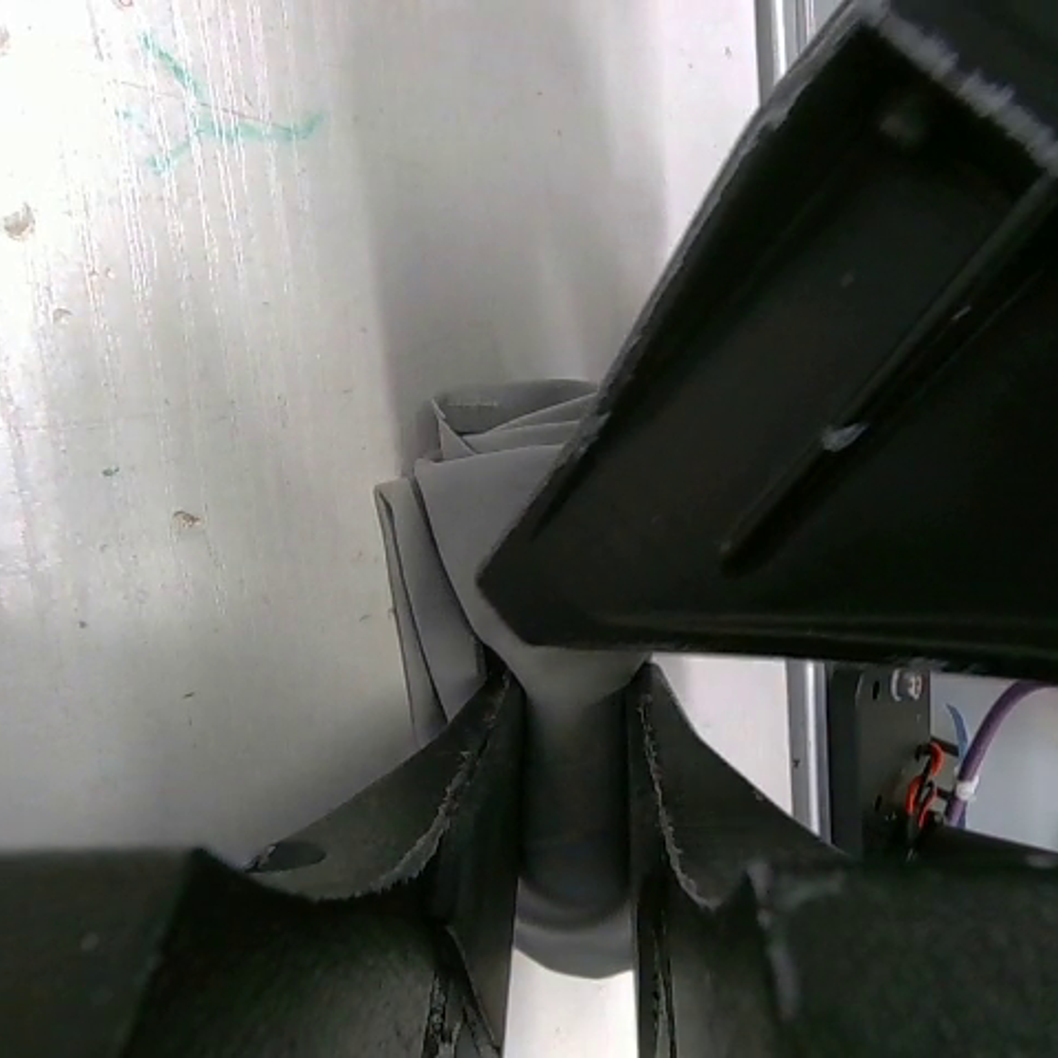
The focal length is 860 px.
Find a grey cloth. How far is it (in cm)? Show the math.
Pixel: (446, 516)
Opposite edges: (478, 389), (575, 970)
Size in the image = sqrt((575 - 478)^2 + (970 - 389)^2) = 589 px
Actual size ≈ 9.7 cm
Depth = focal length * actual size / size in the image = 860 * 9.7 / 589 = 14.2 cm
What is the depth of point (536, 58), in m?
0.153
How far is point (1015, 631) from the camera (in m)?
0.081
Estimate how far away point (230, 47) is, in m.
0.108
